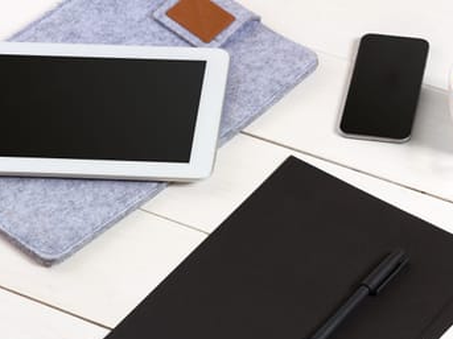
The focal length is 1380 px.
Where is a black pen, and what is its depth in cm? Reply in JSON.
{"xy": [351, 304], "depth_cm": 117.0}
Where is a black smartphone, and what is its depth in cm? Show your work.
Position in the image: (384, 87)
Edge pixels: (367, 139), (402, 37)
Apparent size = sqrt((402 - 367)^2 + (139 - 37)^2) = 108 px
True size: about 10.2 cm
Distance = focal length * true size / apparent size = 1380 * 10.2 / 108 = 130.3 cm
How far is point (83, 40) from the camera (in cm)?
135.6
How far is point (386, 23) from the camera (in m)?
1.376
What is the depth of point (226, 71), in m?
1.310
